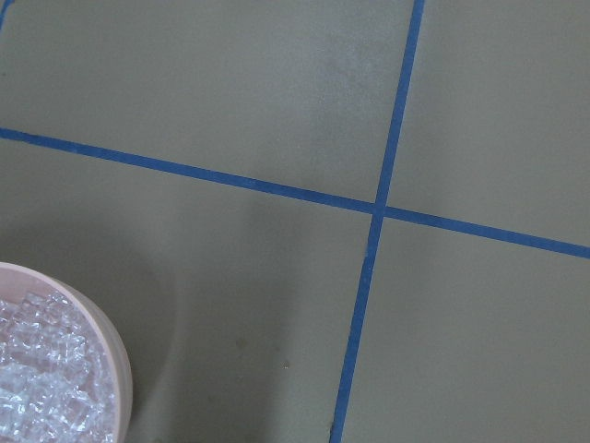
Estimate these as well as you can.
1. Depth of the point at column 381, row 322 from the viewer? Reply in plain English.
About 37.3 centimetres from the camera.
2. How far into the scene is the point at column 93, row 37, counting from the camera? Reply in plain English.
I'd say 42.0 centimetres.
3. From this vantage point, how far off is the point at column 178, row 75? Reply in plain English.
Roughly 41.2 centimetres.
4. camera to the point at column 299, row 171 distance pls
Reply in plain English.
39.5 centimetres or so.
